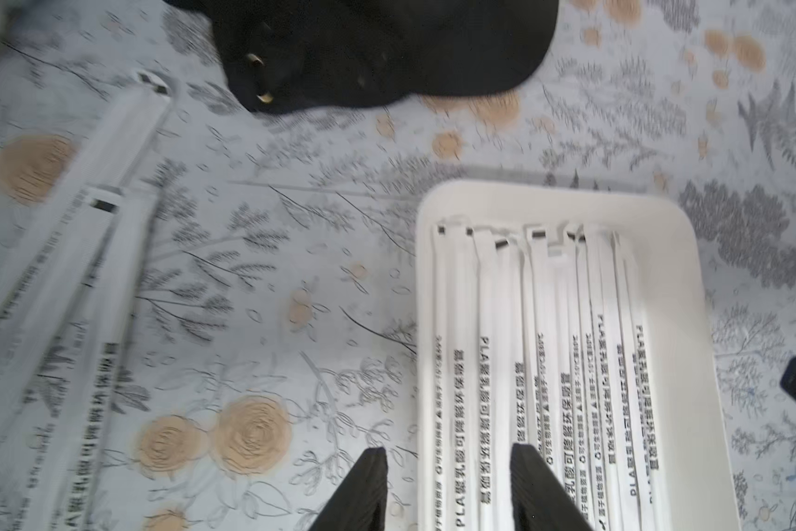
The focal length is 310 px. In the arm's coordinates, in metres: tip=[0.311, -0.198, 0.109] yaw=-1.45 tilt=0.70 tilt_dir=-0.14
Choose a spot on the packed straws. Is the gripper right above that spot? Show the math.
Packed straws: pixel (548, 339)
Going straight down, the gripper lands at: (408, 404)
Error right in the picture ≈ 0.090 m
Error up in the picture ≈ 0.037 m
Picture right, in the arm's axes = (cos(yaw), sin(yaw)) = (cos(-1.45), sin(-1.45)) = (0.121, -0.993)
Picture up, in the arm's axes = (-sin(yaw), cos(yaw)) = (0.993, 0.121)
Move = error right × picture right + error up × picture up = 0.090 × (0.121, -0.993) + 0.037 × (0.993, 0.121) = (0.048, -0.085) m
New position = tip + move = (0.311, -0.198) + (0.048, -0.085) = (0.359, -0.283) m
Length of the move = √(0.048² + (-0.085)²) = 0.098 m
Lined up (within 0.02 m)? 0.098 ≥ 0.02, so no
